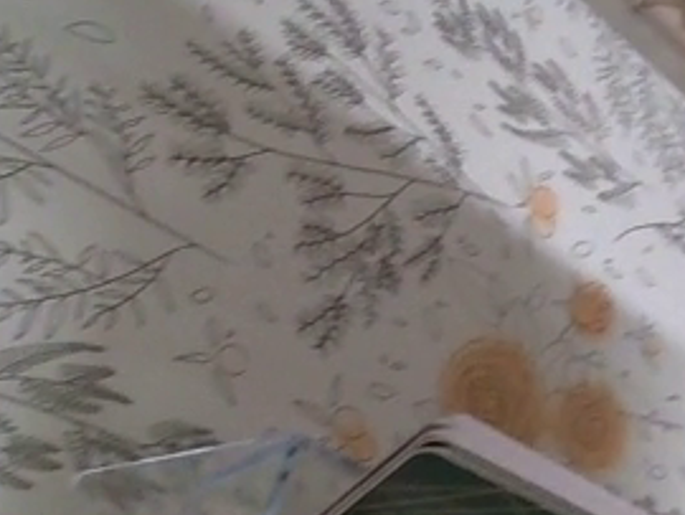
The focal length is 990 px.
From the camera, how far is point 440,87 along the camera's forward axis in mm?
311

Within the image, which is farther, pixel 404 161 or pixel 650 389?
pixel 650 389

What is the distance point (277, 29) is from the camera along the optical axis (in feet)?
0.927

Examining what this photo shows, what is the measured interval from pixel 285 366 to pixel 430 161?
8.4 cm

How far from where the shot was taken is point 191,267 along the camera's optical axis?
0.250 m

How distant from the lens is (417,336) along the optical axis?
283mm

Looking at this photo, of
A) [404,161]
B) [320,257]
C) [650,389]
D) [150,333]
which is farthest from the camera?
[650,389]

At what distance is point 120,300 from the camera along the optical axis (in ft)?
0.780

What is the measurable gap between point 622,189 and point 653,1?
0.317ft

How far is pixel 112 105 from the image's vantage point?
249 millimetres

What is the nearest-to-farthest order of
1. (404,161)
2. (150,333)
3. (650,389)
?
1. (150,333)
2. (404,161)
3. (650,389)

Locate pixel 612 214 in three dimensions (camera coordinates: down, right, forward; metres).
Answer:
(-0.015, 0.094, 0.342)

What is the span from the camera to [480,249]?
1.000 ft

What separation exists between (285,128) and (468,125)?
0.220 feet

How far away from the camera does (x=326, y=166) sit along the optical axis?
0.280m

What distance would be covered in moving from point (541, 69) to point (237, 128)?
0.403 ft

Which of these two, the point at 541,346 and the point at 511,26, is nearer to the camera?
the point at 541,346

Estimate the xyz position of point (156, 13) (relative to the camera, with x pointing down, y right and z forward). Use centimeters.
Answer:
(-6.3, -4.8, 26.3)

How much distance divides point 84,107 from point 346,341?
90 mm

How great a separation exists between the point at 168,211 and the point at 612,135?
0.175 m

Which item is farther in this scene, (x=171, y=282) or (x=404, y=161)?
(x=404, y=161)

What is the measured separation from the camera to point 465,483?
0.140 m

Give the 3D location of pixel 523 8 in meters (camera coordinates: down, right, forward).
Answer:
(-0.084, 0.062, 0.341)
